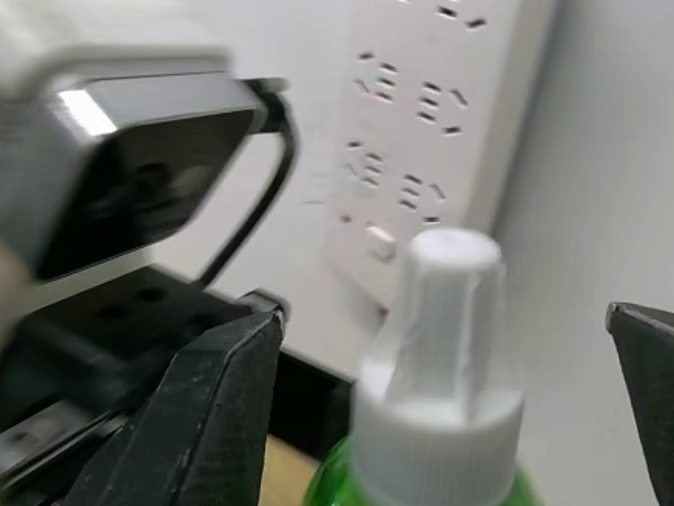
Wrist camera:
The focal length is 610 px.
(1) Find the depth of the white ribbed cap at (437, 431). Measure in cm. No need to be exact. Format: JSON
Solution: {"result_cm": 8}
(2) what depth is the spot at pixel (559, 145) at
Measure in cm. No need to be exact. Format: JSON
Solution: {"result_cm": 24}
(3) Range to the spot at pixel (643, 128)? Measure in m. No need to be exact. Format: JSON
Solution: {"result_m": 0.21}
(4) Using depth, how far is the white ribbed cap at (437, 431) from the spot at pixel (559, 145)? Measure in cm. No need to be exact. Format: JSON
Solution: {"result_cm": 19}
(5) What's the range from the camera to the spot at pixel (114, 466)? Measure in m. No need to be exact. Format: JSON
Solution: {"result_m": 0.07}
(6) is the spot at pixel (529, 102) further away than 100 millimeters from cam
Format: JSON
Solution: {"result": true}
